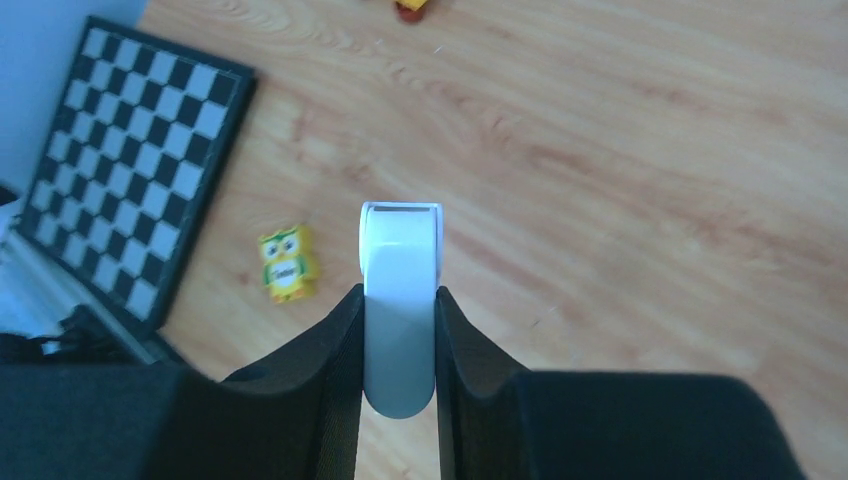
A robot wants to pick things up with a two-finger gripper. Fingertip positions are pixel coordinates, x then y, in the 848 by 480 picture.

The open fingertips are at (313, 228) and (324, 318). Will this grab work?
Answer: No

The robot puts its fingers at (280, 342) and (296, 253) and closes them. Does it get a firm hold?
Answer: No

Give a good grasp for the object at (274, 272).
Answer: [[291, 309], [297, 219]]

